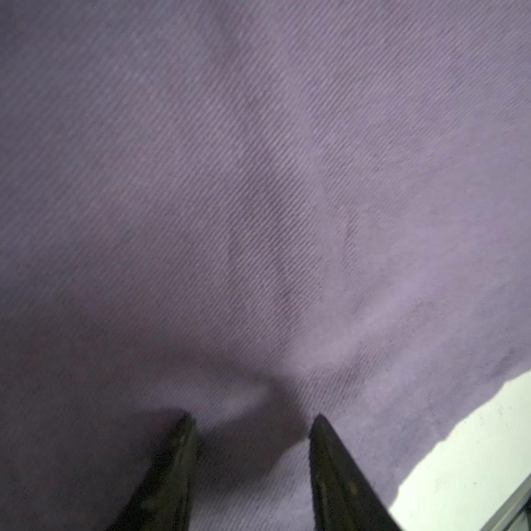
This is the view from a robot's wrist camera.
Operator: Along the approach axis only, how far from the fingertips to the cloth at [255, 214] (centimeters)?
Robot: 1.3
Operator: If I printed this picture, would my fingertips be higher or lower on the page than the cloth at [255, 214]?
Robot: lower
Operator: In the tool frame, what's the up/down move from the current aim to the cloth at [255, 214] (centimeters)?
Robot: up 6.3
